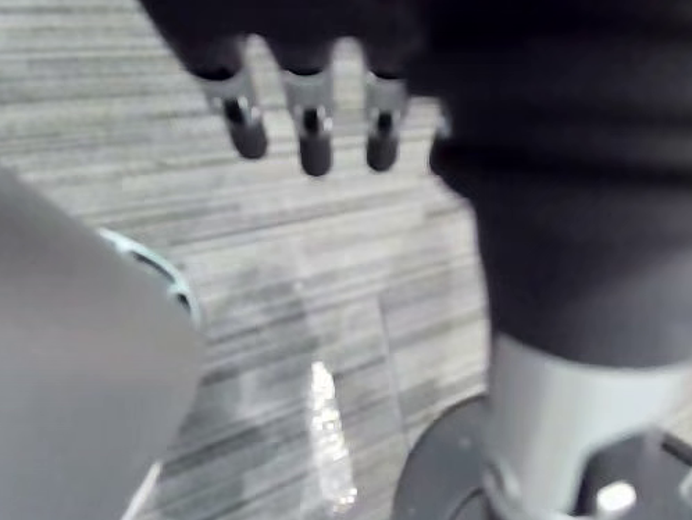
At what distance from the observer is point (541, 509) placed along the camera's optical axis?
0.232ft

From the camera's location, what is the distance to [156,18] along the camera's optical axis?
3.55 inches

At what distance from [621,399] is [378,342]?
670 mm

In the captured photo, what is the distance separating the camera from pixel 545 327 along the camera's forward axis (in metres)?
0.060

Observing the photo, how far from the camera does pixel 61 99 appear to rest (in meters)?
0.529

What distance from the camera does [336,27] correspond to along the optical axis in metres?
0.081

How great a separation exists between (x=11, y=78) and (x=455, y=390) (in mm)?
814

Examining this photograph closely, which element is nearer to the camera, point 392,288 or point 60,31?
point 60,31

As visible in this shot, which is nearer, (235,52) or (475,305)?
(235,52)

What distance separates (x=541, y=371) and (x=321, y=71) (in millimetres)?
97

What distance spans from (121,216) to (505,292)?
23.25 inches

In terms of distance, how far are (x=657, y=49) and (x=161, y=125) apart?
625mm

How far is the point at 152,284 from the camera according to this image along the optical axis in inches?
5.06

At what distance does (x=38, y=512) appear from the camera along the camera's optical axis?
9.2 centimetres

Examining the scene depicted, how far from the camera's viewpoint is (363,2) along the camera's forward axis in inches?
2.72

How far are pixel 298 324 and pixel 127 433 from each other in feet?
1.820

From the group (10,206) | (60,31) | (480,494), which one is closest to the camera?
(10,206)

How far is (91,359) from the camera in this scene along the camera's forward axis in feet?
0.309

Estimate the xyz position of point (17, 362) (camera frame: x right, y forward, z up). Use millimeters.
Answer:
(-62, 80, -19)

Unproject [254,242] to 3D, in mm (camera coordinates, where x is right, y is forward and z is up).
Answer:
(-136, 629, 27)

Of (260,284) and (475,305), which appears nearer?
(260,284)

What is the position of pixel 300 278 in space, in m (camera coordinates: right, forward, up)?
(-0.071, 0.659, -0.029)

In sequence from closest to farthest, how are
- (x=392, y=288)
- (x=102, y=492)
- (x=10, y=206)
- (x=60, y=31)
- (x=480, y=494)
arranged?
(x=10, y=206), (x=102, y=492), (x=480, y=494), (x=60, y=31), (x=392, y=288)
